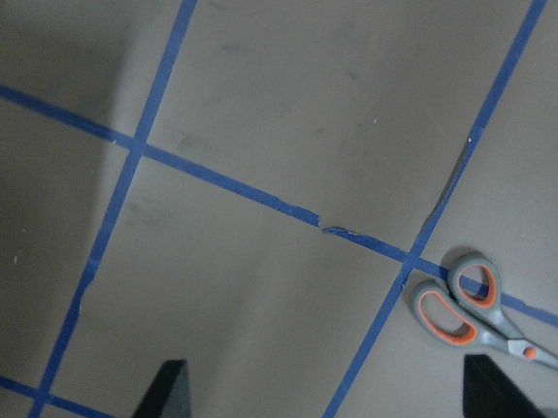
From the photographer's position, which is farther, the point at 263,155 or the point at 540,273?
the point at 540,273

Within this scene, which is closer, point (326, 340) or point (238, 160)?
point (238, 160)

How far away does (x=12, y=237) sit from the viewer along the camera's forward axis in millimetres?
366

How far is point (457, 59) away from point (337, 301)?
215mm

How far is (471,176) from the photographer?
359 millimetres

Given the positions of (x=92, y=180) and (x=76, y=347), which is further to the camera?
(x=76, y=347)

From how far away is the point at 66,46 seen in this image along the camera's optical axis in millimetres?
333

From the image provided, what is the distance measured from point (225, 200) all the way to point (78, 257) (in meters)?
0.130

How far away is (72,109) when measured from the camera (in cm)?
34.3

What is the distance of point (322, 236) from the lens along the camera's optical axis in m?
0.369

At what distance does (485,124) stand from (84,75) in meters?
0.309

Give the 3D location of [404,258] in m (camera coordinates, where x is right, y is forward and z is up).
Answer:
(0.104, 0.374, -0.041)

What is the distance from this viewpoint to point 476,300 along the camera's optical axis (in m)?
0.383

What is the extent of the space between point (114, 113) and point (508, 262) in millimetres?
341

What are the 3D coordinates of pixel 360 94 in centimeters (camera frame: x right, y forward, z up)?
(6.2, 34.3, 8.8)

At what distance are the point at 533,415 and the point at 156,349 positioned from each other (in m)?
0.334

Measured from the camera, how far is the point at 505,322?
1.254 feet

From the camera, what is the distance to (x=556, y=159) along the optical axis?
35.6 centimetres

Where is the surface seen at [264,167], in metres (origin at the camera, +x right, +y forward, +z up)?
(-0.011, 0.355, 0.033)

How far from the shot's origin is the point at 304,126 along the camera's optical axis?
0.348 m

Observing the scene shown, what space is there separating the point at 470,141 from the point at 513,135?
0.035 m
